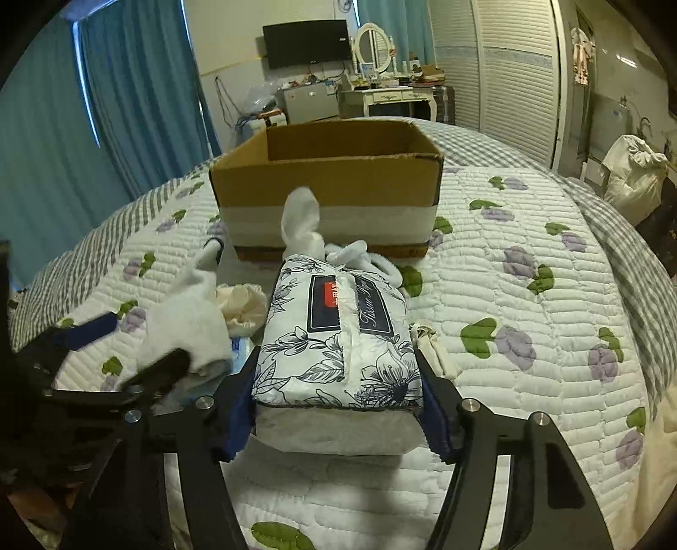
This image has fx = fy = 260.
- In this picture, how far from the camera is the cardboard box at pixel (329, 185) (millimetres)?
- About 207 millimeters
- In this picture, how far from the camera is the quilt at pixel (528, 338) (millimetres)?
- About 171 millimeters
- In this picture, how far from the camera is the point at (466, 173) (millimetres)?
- About 375 millimeters
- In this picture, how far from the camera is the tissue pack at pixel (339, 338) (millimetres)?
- About 98 millimeters
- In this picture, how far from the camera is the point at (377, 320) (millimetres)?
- About 108 millimeters
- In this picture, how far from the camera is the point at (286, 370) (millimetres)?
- About 88 millimeters
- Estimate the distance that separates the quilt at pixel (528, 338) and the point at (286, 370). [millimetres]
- About 195 millimeters
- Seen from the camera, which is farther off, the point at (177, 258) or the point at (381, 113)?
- The point at (381, 113)
